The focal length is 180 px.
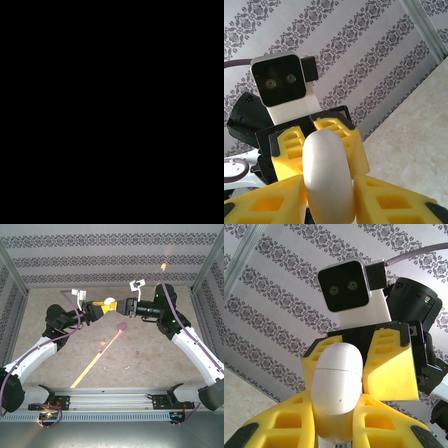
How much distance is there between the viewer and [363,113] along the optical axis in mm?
811

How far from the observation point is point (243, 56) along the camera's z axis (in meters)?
0.616

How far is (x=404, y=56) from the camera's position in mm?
783

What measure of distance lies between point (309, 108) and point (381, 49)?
2.107 ft

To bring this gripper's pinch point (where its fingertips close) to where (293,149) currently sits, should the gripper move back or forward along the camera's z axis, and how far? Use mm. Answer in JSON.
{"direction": "forward", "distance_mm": 31}

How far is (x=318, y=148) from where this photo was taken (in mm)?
79

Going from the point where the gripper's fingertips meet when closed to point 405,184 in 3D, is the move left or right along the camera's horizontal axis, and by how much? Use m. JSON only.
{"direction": "right", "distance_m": 0.199}

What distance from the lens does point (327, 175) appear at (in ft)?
0.242

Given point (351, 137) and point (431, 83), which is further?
point (431, 83)

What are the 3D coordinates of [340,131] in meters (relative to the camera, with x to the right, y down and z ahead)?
(0.003, 0.014, 0.134)

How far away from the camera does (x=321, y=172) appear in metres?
0.074

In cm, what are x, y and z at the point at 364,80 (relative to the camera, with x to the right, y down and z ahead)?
(11.6, -12.8, 76.7)

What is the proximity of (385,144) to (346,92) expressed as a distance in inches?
10.06

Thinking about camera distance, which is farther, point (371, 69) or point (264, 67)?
point (371, 69)

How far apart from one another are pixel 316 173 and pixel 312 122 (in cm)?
9.6

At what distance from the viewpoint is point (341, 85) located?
29.36 inches

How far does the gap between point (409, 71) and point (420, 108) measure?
0.214 meters

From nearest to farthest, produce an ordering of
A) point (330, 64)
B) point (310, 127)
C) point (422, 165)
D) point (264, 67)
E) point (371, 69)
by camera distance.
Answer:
point (264, 67)
point (310, 127)
point (422, 165)
point (330, 64)
point (371, 69)

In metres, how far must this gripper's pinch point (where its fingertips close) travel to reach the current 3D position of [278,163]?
0.038

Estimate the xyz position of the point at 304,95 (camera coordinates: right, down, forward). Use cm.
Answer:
(-3.0, -1.6, 17.2)

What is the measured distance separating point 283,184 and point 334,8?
27.44 inches

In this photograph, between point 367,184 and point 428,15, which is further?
point 428,15

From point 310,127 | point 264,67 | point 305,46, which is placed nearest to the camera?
point 264,67

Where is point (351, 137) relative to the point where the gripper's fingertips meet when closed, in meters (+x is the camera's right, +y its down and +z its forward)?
(0.013, -0.019, 0.033)

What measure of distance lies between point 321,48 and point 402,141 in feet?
1.442

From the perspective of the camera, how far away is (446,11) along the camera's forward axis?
2.101ft

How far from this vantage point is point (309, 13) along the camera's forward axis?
2.072 ft
